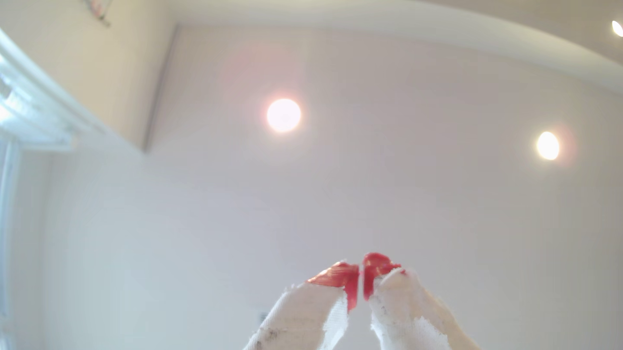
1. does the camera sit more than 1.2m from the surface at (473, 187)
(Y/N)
N.
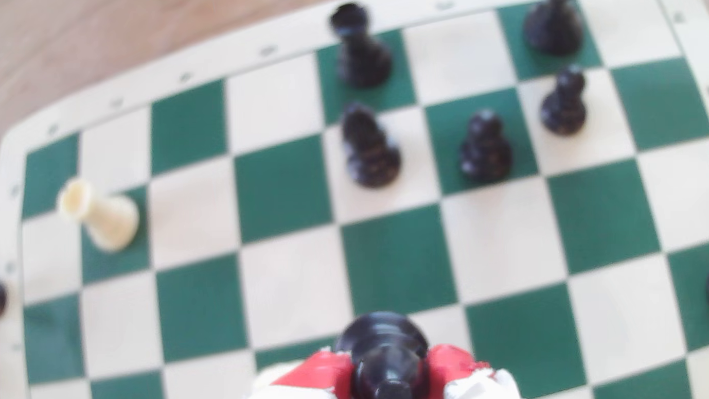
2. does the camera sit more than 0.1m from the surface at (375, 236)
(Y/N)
Y.
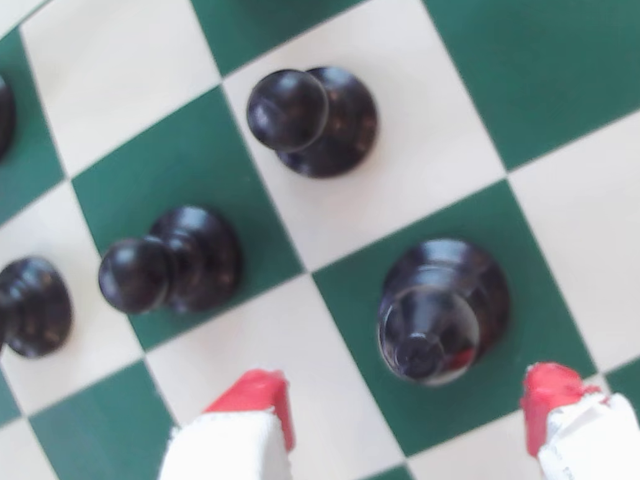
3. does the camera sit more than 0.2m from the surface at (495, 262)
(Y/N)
N.
